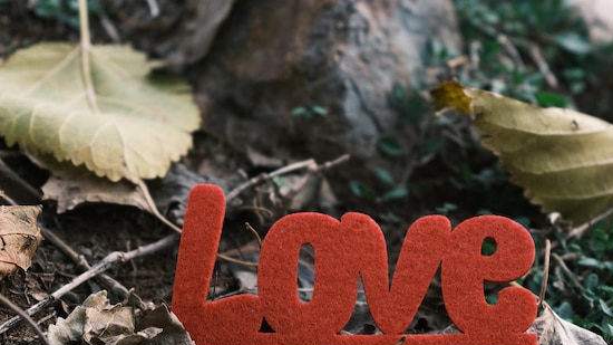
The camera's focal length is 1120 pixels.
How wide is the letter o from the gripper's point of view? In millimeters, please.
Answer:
about 27 millimeters
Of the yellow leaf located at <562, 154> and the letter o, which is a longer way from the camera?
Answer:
the yellow leaf
